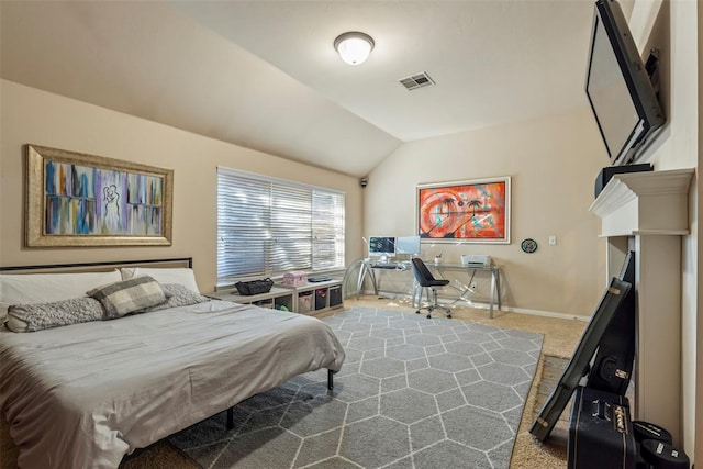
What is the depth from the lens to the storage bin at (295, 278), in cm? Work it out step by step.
Opposite edges: (282, 279), (307, 278)
Actual size across the line of sight ≈ 35.2 cm
Size in pixels = √((307 - 282)² + (279 - 278)²) = 25 px
Focal length ≈ 320 px
Distance from the camera = focal length × actual size / size in pixels = 320 × 35.2 / 25 = 450.6 cm
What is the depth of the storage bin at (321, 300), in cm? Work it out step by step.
Opposite edges: (320, 288), (320, 309)
Actual size across the line of sight ≈ 31.8 cm
Size in pixels = 309 - 288 = 21 px
Distance from the camera = focal length × actual size / size in pixels = 320 × 31.8 / 21 = 484.6 cm
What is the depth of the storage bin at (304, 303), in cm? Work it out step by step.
Opposite edges: (305, 292), (305, 314)
Actual size across the line of sight ≈ 31.1 cm
Size in pixels = 314 - 292 = 22 px
Distance from the camera = focal length × actual size / size in pixels = 320 × 31.1 / 22 = 452.4 cm
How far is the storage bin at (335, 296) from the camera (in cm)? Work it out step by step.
Opposite edges: (335, 286), (335, 307)
Actual size across the line of sight ≈ 33.3 cm
Size in pixels = 307 - 286 = 21 px
Distance from the camera = focal length × actual size / size in pixels = 320 × 33.3 / 21 = 507.4 cm
